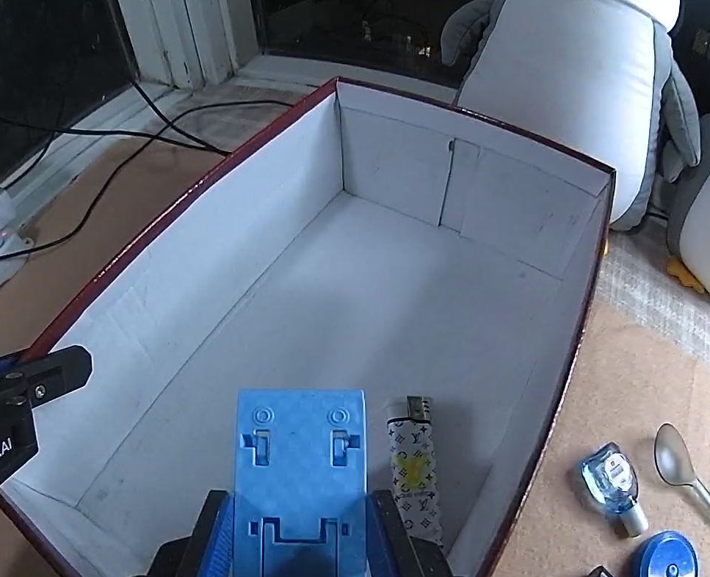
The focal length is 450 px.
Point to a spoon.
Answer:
(700, 494)

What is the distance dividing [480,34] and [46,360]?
378 millimetres

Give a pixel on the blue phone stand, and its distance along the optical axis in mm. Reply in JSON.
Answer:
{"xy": [300, 516], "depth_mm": 107}

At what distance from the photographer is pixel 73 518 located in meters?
0.171

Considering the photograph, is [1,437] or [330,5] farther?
[330,5]

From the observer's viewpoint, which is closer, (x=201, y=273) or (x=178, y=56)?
(x=201, y=273)

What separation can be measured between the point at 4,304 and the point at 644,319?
51.6 centimetres

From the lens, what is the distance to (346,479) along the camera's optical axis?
0.114m

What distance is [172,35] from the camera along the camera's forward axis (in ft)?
1.528

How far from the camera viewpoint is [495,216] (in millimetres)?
310

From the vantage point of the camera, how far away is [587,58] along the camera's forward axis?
0.827 ft

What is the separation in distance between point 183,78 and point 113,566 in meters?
0.549

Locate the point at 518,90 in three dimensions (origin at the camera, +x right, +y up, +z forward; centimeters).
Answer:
(12.1, 15.0, 29.7)

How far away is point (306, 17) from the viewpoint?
0.478m

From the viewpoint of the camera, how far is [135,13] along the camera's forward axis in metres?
0.432

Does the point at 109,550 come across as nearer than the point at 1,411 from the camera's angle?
No

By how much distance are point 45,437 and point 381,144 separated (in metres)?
0.280

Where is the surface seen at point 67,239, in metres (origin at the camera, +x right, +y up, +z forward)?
(-0.250, 0.056, 0.345)

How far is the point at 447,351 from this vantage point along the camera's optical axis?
271 mm
